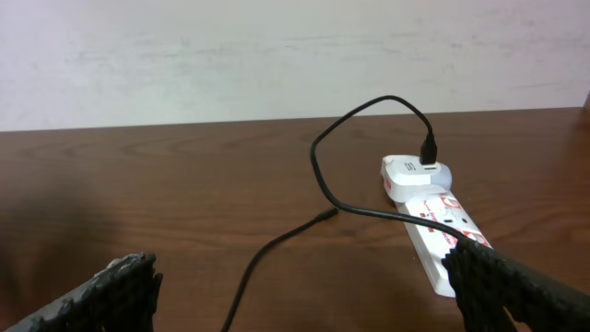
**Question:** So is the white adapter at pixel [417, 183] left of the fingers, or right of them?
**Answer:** right

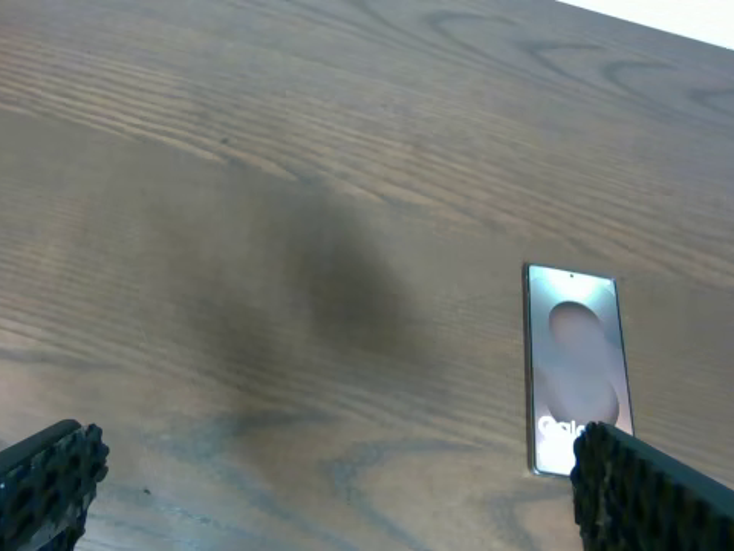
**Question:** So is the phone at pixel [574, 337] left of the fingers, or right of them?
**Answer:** right

